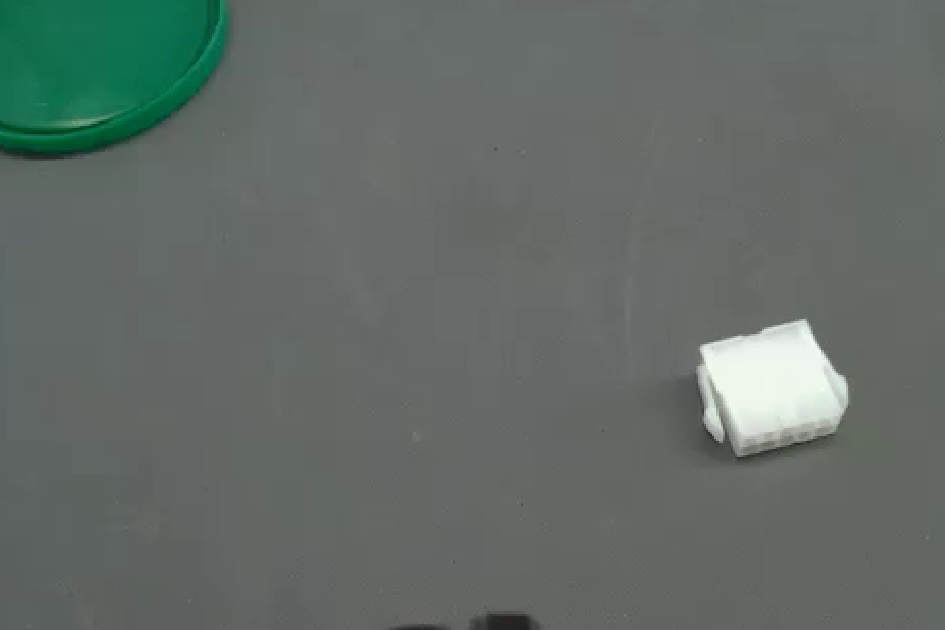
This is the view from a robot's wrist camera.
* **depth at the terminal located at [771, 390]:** 28.1 cm
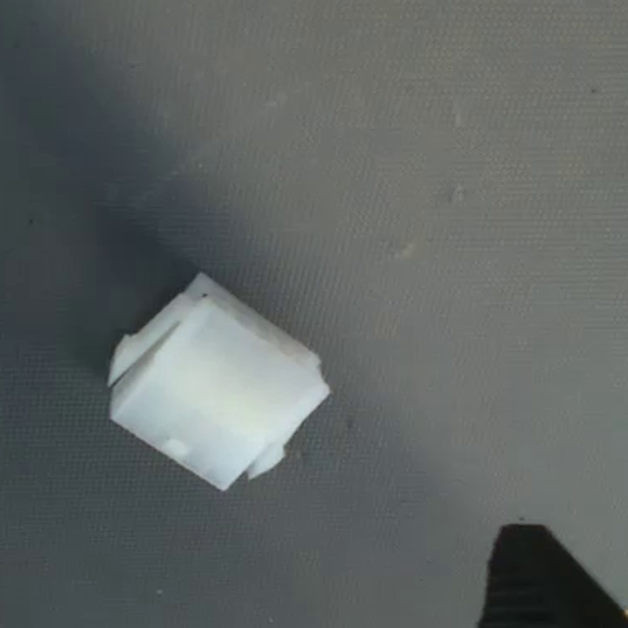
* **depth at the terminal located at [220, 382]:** 14.6 cm
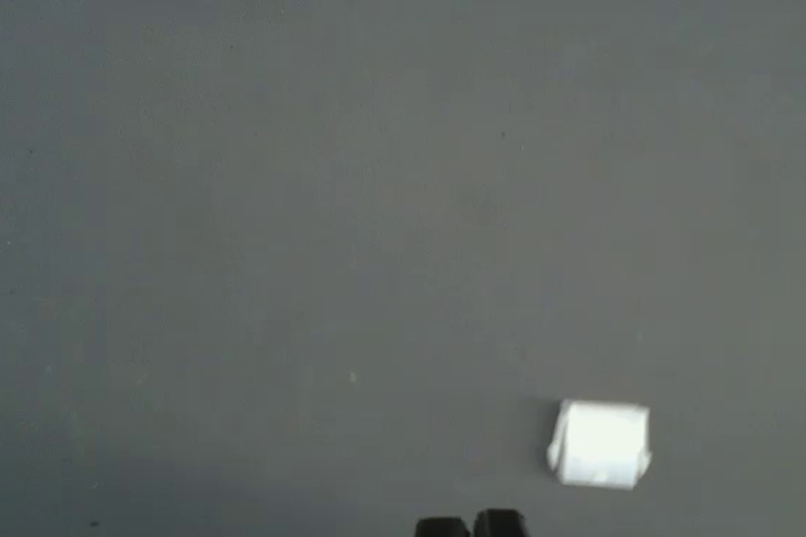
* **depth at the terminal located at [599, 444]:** 26.5 cm
